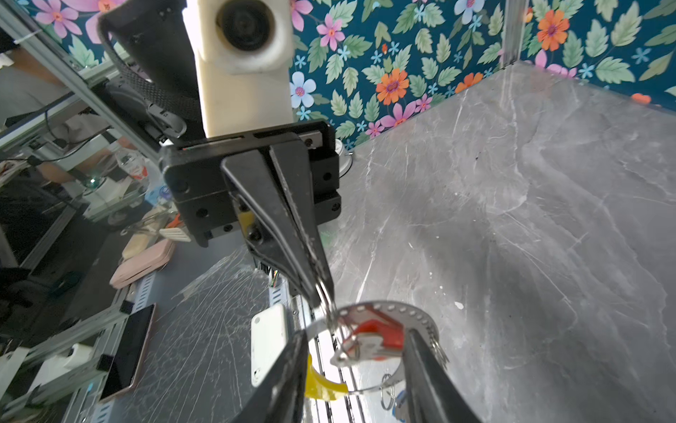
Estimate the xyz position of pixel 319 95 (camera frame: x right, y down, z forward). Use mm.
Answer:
(-48, -306, 667)

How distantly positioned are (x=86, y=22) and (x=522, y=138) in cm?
89.8

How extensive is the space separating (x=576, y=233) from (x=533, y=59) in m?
0.563

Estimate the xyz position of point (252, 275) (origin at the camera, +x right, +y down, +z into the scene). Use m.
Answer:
(-0.187, 0.133, 0.551)

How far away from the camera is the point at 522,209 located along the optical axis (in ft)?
1.331

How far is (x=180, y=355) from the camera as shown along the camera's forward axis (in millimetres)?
503

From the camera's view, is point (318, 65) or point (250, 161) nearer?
point (250, 161)

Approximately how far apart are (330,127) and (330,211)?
5.7cm

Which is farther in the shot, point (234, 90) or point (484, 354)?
point (484, 354)

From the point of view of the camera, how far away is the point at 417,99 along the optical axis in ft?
2.417

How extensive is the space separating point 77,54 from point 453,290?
0.820m

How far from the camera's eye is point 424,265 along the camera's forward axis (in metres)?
0.418

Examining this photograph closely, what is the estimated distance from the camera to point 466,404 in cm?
6.2

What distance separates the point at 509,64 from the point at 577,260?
25.90 inches

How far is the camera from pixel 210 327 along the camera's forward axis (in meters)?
0.513

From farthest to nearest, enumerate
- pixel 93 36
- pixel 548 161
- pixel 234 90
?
pixel 93 36 > pixel 548 161 > pixel 234 90

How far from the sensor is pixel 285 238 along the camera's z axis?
108 mm

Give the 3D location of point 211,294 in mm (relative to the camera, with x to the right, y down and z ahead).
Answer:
(-283, 174, 566)

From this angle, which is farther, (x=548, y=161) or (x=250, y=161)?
(x=548, y=161)

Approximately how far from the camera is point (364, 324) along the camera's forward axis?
4.40 inches

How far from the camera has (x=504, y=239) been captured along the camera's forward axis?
1.279ft

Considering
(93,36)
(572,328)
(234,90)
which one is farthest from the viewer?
(93,36)

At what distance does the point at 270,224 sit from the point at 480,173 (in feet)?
1.654
